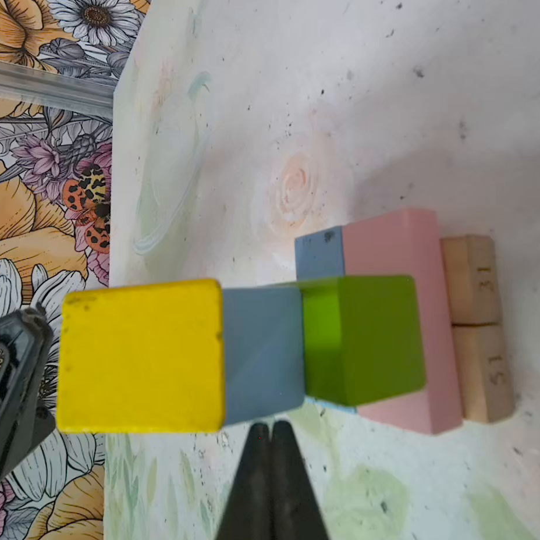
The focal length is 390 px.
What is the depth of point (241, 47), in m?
0.284
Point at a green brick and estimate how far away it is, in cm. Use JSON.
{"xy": [363, 349], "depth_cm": 9.7}
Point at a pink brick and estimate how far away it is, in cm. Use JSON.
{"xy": [391, 245], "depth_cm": 12.0}
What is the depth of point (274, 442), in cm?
8.4
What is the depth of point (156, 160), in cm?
45.2
